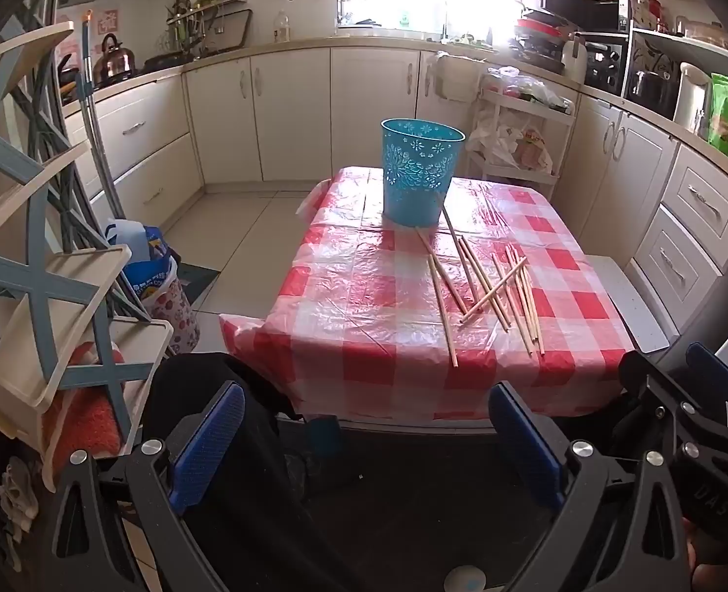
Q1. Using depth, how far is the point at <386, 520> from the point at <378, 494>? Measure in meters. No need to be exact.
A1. distance from the point at <386, 520> to the point at <378, 494> is roughly 0.06 m

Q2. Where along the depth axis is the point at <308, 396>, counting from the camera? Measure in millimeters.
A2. The point at <308, 396> has a depth from the camera of 334 mm.

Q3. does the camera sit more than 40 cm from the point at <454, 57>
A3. Yes

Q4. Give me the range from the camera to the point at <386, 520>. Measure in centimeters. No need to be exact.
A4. The camera sees the point at <386, 520> at a depth of 50 cm.

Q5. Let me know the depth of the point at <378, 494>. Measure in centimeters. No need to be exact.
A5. Along the camera's viewing axis, the point at <378, 494> is 55 cm out.

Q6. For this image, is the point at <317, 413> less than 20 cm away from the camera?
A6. No

